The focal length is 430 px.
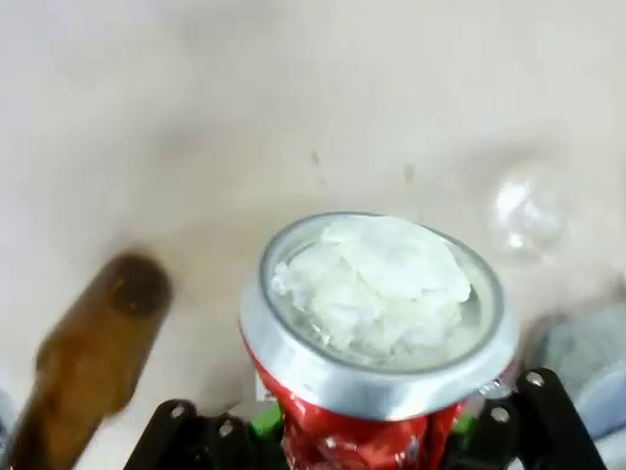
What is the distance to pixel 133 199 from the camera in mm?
256

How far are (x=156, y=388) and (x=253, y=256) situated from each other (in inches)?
5.50

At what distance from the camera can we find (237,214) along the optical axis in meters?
0.27

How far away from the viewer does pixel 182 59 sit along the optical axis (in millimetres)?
229

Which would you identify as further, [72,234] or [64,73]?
[72,234]

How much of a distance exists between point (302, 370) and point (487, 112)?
0.23 meters

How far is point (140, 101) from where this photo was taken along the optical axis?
235 millimetres

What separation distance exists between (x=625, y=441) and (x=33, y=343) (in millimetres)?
616

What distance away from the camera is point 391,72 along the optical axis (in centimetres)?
23.9

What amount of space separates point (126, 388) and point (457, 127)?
0.24m

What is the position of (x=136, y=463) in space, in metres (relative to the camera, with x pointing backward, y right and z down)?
(-0.089, -0.045, 0.056)

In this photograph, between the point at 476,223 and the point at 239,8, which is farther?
the point at 476,223

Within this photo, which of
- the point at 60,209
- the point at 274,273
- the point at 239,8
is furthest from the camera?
the point at 60,209

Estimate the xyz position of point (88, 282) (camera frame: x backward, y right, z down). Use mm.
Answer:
(-273, -160, 32)

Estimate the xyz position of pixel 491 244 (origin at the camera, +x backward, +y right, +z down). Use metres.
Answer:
(-0.284, 0.127, 0.006)

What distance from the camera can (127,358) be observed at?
0.20 m

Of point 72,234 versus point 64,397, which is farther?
point 72,234

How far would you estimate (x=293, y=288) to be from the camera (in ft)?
0.34

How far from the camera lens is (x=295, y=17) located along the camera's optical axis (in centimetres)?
22.5

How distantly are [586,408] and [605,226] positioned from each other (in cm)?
20.2

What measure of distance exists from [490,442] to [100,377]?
17.5 cm

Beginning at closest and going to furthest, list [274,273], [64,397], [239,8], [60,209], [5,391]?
[274,273] → [64,397] → [239,8] → [60,209] → [5,391]

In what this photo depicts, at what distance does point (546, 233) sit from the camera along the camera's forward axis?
284 millimetres
